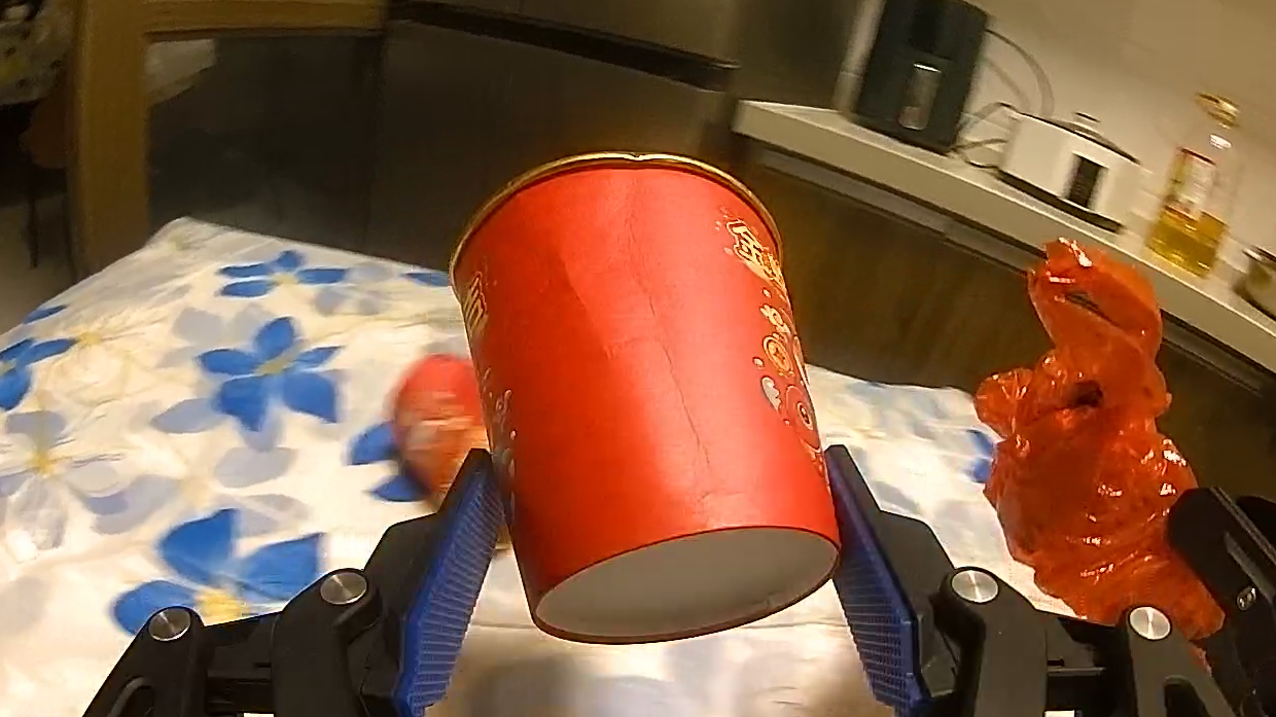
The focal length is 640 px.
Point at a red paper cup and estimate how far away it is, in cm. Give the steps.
Pixel: (618, 288)
Edges: (488, 430), (802, 357)
Span in pixels = √((802 − 488)² + (430 − 357)²) = 322 px
Actual span ≈ 5.5 cm
Distance = focal length × actual span ÷ span in pixels = 640 × 5.5 ÷ 322 = 10.9 cm
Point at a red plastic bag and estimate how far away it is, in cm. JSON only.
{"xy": [1087, 482], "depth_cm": 13.7}
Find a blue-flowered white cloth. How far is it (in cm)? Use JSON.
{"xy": [178, 436], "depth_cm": 24.6}
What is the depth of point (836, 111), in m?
1.257
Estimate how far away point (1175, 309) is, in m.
0.659
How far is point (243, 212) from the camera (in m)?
1.068
